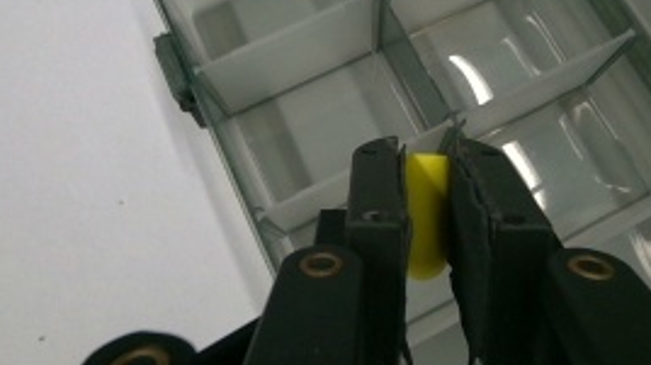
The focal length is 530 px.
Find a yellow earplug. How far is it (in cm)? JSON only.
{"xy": [426, 166], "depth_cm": 9.2}
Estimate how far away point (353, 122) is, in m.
0.197
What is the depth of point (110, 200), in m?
0.191
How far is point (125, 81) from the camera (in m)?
0.204
